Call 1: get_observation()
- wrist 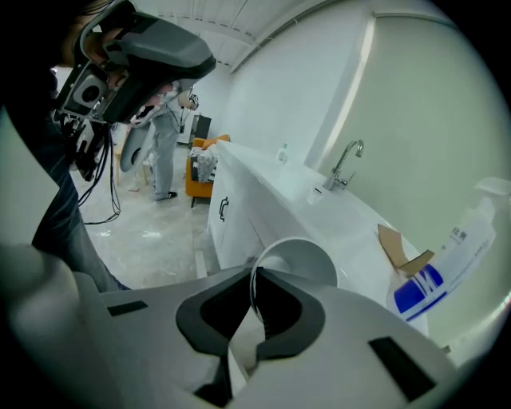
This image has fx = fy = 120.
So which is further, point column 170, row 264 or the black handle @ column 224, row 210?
Point column 170, row 264.

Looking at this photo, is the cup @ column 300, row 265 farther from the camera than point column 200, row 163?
No.

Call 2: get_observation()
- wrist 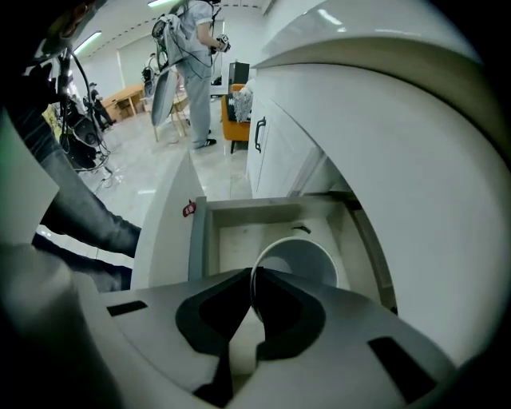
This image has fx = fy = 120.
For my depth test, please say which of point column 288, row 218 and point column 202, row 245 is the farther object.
Point column 288, row 218.

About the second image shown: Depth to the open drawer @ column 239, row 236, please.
0.198 m.

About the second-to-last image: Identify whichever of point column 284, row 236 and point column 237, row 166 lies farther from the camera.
Point column 237, row 166.

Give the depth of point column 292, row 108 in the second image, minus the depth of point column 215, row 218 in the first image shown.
-0.599 m.

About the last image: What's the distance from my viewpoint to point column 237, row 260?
0.178 m.

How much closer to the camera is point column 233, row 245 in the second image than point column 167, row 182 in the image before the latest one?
0.948 m.

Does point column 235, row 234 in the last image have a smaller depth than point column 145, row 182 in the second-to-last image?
Yes.

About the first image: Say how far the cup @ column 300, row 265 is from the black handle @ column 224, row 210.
0.520 m.

